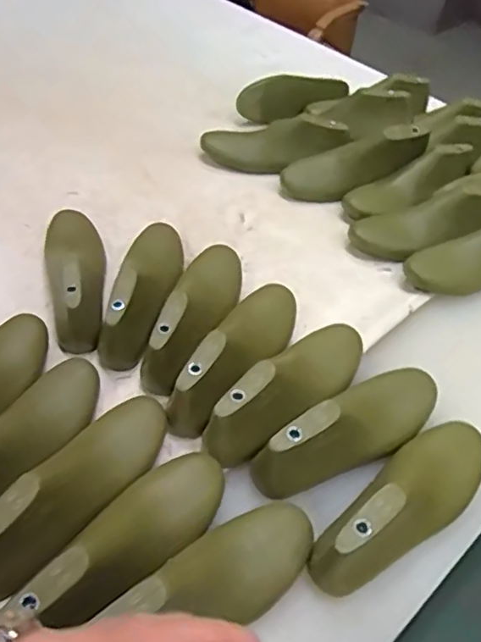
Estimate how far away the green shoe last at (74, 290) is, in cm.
81.0
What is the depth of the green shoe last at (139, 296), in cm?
80.9
